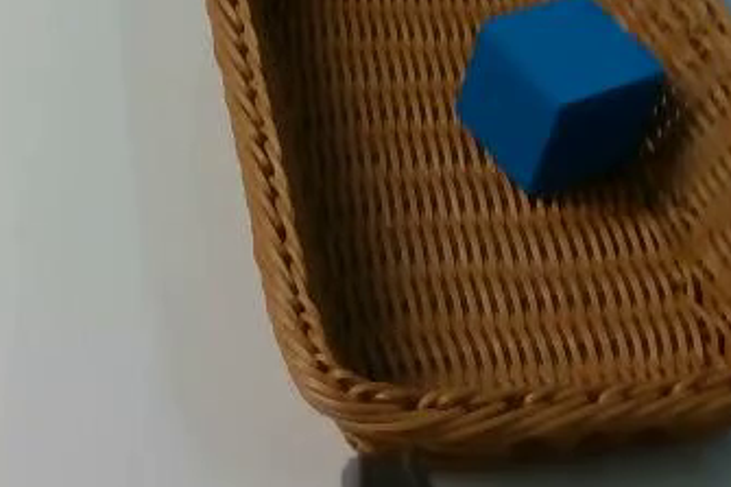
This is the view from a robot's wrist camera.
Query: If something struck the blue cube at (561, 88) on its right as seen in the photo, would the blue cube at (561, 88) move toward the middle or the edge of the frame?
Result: the middle
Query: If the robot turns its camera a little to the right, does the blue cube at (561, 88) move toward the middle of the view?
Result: yes
